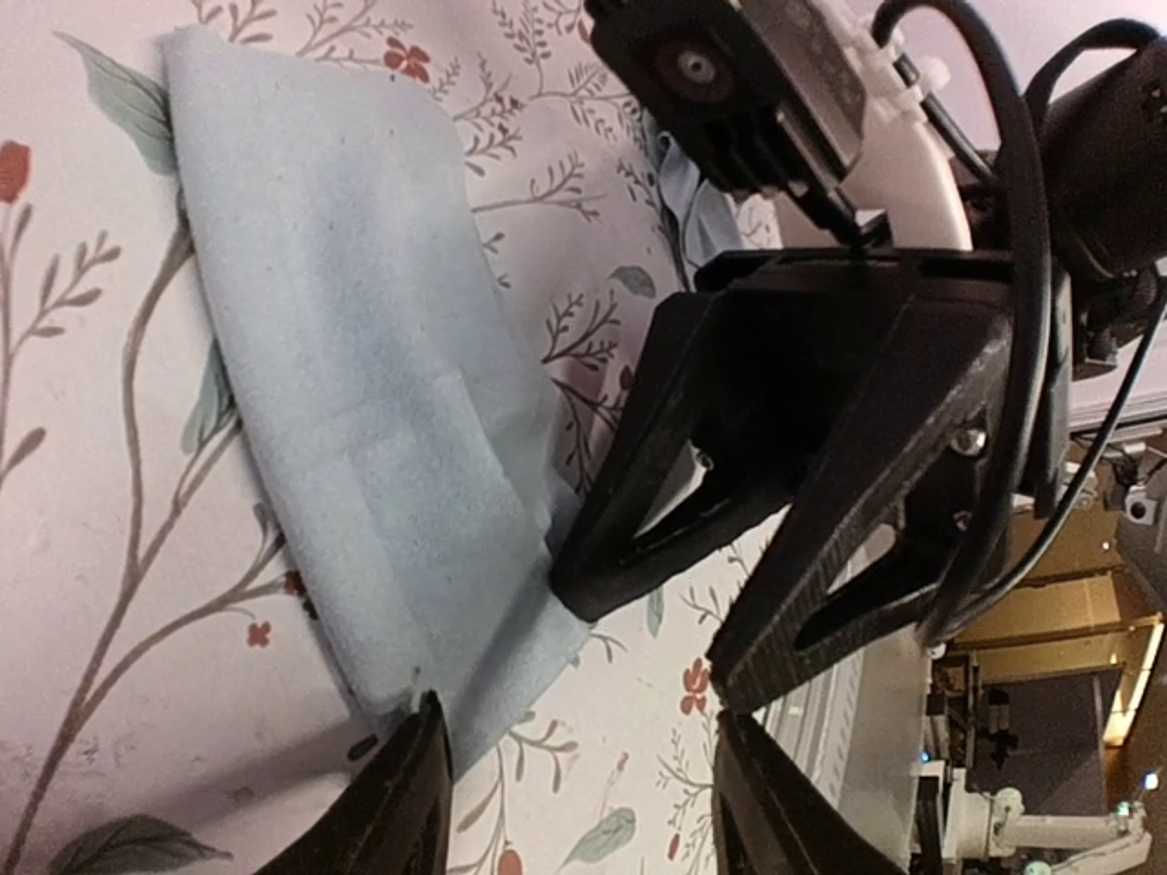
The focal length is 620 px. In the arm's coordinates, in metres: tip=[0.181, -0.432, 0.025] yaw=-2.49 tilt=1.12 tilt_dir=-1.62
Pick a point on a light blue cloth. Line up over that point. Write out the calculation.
Light blue cloth: pixel (394, 401)
Going straight down, the gripper lands at: (490, 728)
Error right in the picture ≈ -0.026 m
Error up in the picture ≈ 0.056 m
Picture right, in the arm's axes = (cos(yaw), sin(yaw)) = (cos(-2.49), sin(-2.49)) = (-0.795, -0.606)
Picture up, in the arm's axes = (-sin(yaw), cos(yaw)) = (0.606, -0.795)
Move = error right × picture right + error up × picture up = -0.026 × (-0.795, -0.606) + 0.056 × (0.606, -0.795) = (0.055, -0.029) m
Target = tip + move = (0.181, -0.432) + (0.055, -0.029) = (0.236, -0.461) m
Length of the move = √(0.055² + (-0.029)²) = 0.062 m
Already lined up (within 0.02 m)? 0.062 ≥ 0.02, so no
